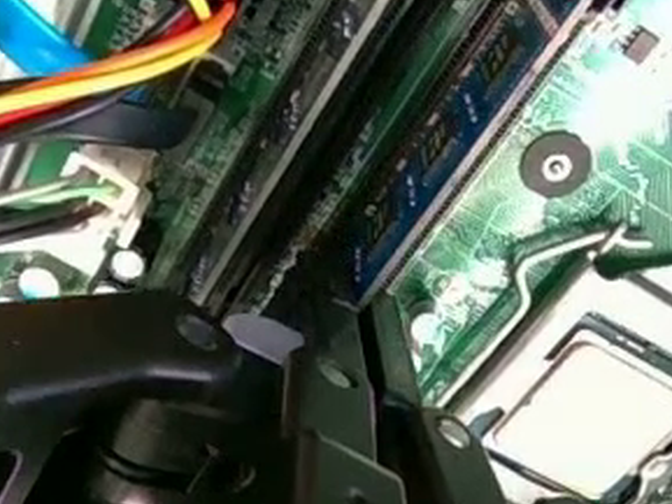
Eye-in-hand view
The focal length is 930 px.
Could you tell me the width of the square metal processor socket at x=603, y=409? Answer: About 32 millimeters, judging by the image.
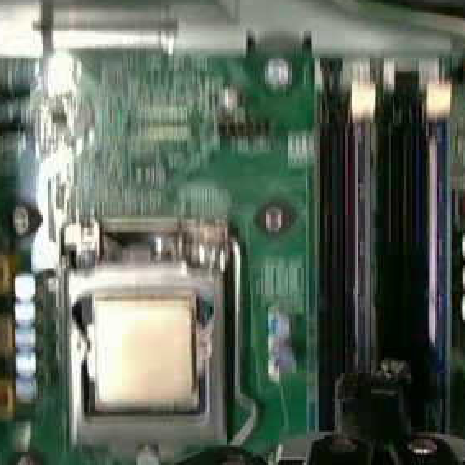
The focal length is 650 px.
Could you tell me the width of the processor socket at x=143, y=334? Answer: About 30 millimeters, judging by the image.
